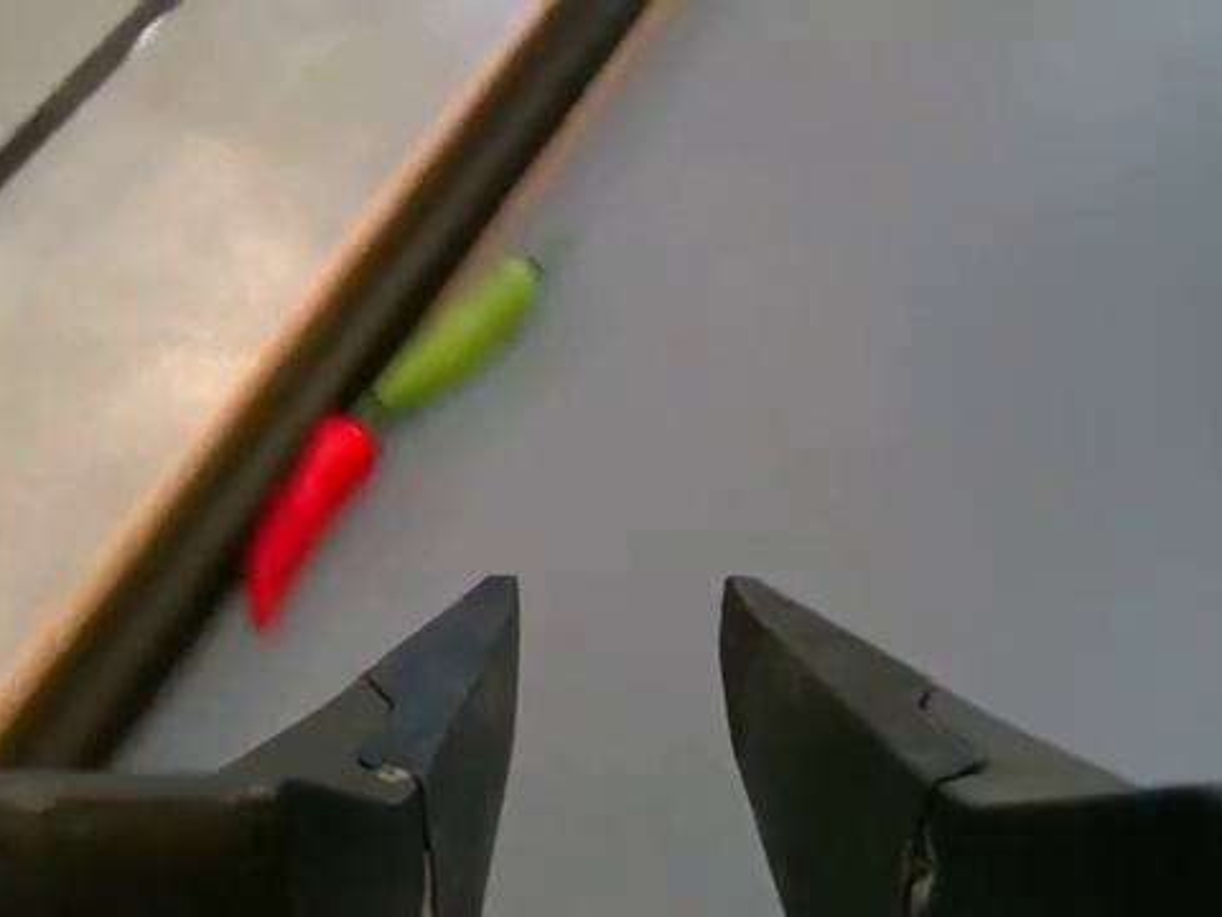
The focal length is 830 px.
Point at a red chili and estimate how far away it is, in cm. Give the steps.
Location: (309, 513)
Endpoints: (247, 603), (360, 421)
Span in pixels = sqrt((360 - 247)**2 + (603 - 421)**2) = 214 px
Physical span ~ 5.1 cm
Distance = focal length * physical span / span in pixels = 830 * 5.1 / 214 = 19.8 cm
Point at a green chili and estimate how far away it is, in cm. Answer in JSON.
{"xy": [462, 334], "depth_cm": 21.3}
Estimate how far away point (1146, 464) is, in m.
0.20
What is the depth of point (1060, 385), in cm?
20.9
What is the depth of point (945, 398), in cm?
21.0
